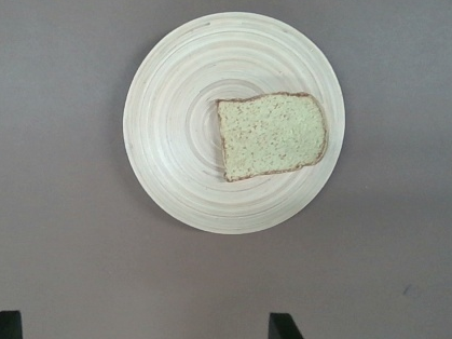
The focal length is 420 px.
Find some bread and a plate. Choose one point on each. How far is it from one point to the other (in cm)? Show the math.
Bread: at (272, 132), depth: about 57.6 cm
Plate: at (222, 55), depth: about 57.3 cm
Difference in the image plane: about 12.5 cm
Depth difference = 57.6 - 57.3 = 0.3 cm
Straight-line distance = sqrt(difference in the image plane^2 + depth difference^2) = sqrt(12.5^2 + 0.3^2) = 12.5 cm
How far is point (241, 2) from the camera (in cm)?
58.5
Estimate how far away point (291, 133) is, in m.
0.57
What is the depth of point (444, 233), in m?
0.63
